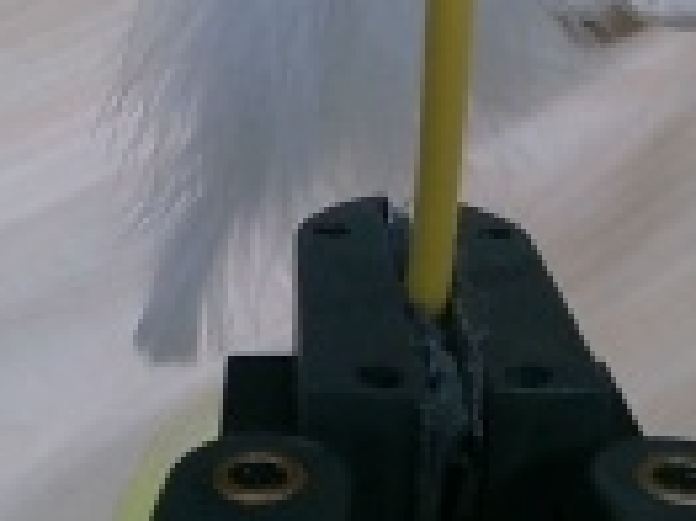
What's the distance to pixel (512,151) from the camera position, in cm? 32.3 centimetres
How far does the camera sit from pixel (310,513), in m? 0.072 metres
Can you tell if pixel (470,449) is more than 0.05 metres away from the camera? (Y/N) Y
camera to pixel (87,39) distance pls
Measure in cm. 33.2 centimetres
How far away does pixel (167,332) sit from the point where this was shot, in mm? 298 millimetres
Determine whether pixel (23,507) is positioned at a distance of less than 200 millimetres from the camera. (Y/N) N
